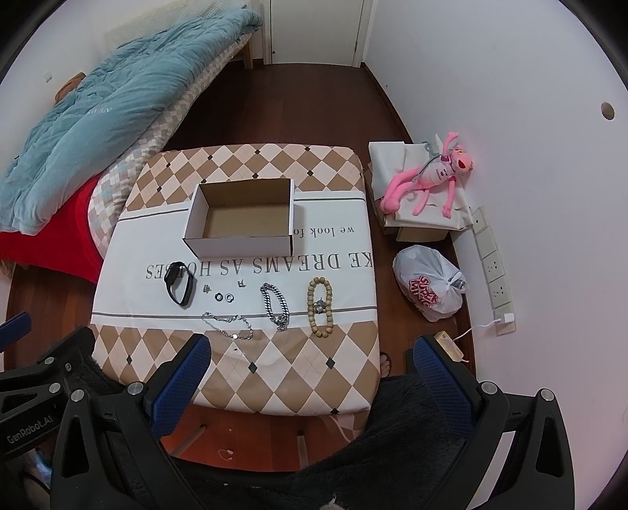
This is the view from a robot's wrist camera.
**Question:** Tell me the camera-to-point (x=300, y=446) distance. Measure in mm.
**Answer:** 561

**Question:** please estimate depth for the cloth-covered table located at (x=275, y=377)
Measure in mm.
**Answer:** 342

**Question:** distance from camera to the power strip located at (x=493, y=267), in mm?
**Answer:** 643

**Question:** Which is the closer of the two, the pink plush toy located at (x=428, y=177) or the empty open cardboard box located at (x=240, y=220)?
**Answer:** empty open cardboard box

